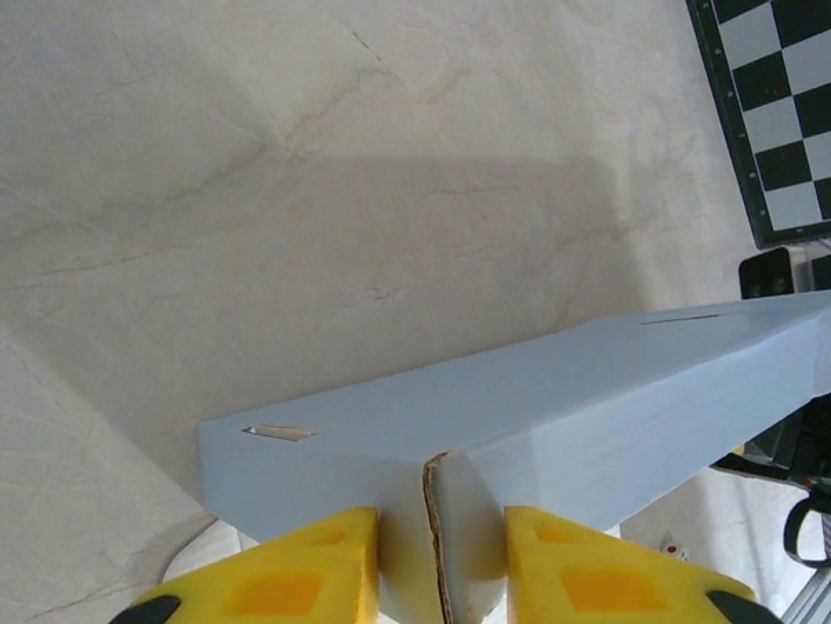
**What's the along-axis gap between the gripper tips and the paper box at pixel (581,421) (inches)? Format: JSON**
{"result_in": 0.9}

**Does the paper box sit on the left-hand side of the gripper in this picture? Format: JSON**
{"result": false}

**how much up/down does the arm need to go, in the gripper's own frame, to face the paper box straight on
I need it in inches. Format: JSON Positive means down.**
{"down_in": -0.3}

